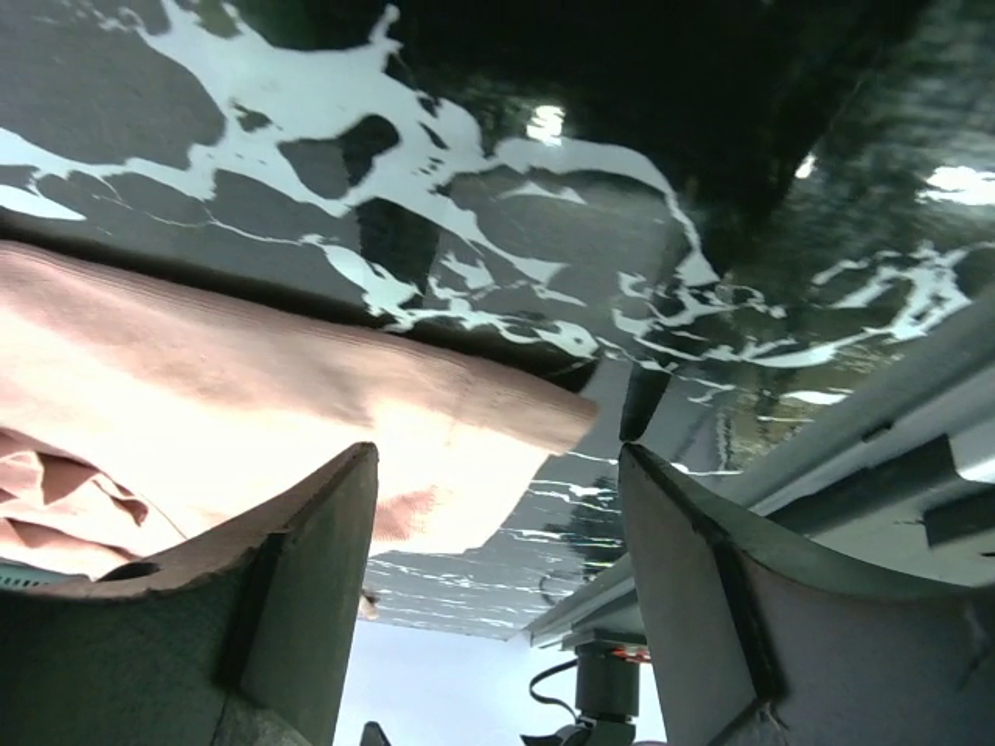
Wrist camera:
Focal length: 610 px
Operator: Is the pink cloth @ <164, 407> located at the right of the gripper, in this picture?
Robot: No
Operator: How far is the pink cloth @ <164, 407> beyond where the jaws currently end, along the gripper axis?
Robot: 0.8 cm
